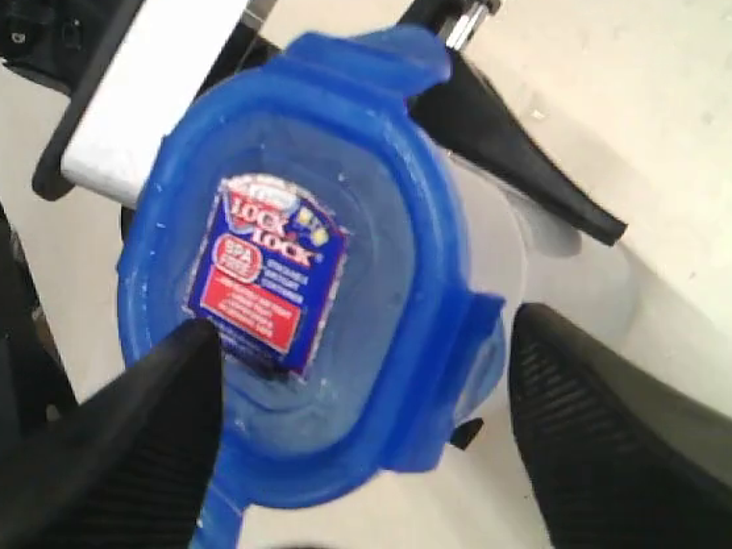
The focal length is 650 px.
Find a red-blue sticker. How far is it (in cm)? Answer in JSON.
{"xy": [274, 246], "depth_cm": 13.4}
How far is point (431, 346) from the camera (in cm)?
11.2
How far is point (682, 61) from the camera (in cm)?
27.1
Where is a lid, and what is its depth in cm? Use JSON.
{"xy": [300, 223], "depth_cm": 13.0}
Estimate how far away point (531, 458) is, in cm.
11.0
